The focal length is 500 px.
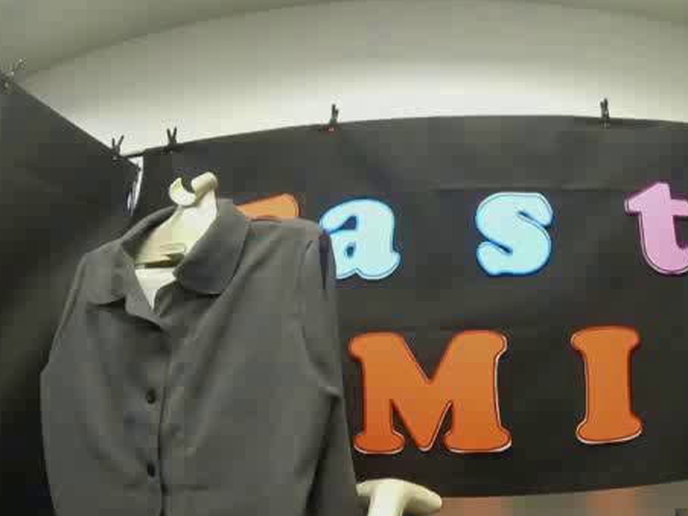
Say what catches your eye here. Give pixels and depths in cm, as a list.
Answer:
- dark grey shirt (197,422): 52.1 cm
- mannequin (187,219): 68.6 cm

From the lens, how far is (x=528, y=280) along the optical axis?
1172 millimetres

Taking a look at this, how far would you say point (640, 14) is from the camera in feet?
6.29

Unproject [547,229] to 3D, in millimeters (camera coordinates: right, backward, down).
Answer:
(518, -1213, -93)

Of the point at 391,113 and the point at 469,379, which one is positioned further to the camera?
the point at 391,113

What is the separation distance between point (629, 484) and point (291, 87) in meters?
2.02

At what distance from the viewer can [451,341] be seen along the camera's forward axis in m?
1.16

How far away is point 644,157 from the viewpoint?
122.9 centimetres

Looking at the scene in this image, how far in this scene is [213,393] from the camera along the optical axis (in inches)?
20.98

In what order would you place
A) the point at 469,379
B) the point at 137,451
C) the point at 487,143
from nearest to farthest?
the point at 137,451 → the point at 469,379 → the point at 487,143

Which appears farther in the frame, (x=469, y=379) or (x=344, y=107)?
(x=344, y=107)

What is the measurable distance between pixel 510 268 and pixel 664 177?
0.56 metres

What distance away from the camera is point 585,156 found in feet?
4.18

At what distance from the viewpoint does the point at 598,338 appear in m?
1.07

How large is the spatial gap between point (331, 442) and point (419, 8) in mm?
2255

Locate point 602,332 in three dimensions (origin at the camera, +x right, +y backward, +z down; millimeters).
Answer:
(617, -1073, 204)

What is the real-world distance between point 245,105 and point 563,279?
1544 millimetres

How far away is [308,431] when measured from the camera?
1.616 ft
